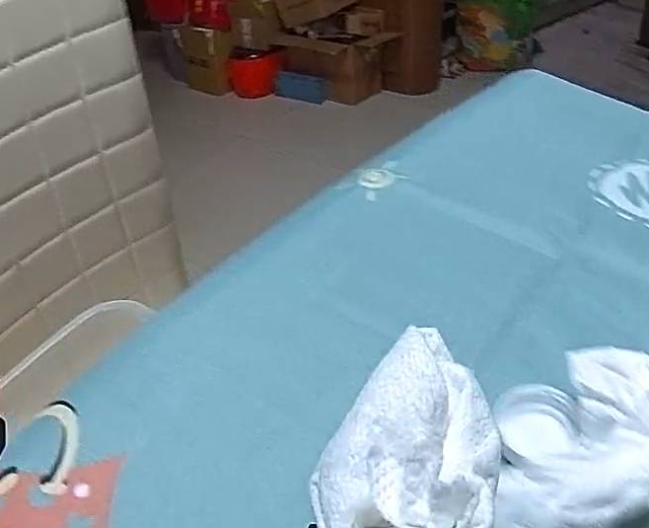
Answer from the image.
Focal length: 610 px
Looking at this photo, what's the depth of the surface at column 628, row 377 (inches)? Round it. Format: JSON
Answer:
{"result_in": 9}
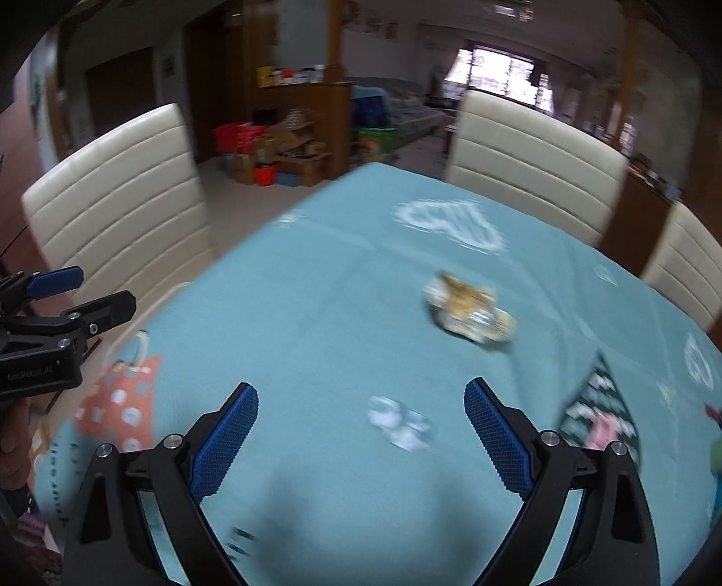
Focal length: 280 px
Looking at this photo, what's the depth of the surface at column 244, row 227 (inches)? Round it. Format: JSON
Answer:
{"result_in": 67}
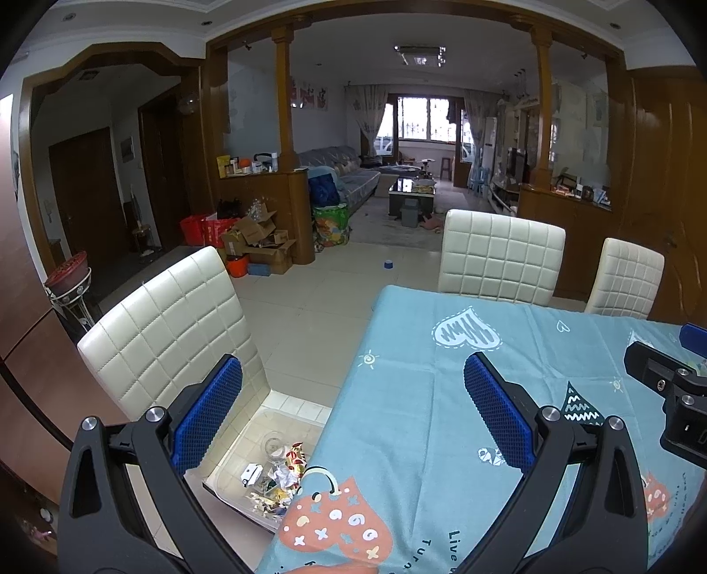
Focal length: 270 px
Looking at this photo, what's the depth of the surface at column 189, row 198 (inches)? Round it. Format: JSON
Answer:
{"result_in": 94}
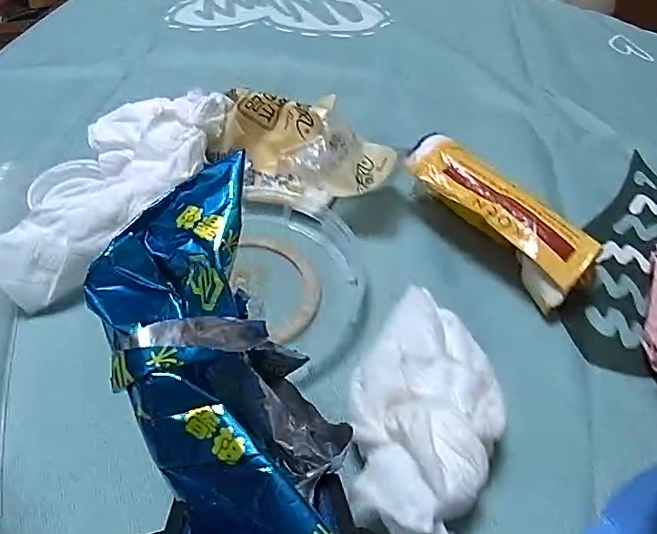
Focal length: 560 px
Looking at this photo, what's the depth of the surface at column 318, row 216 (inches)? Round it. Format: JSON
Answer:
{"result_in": 9}
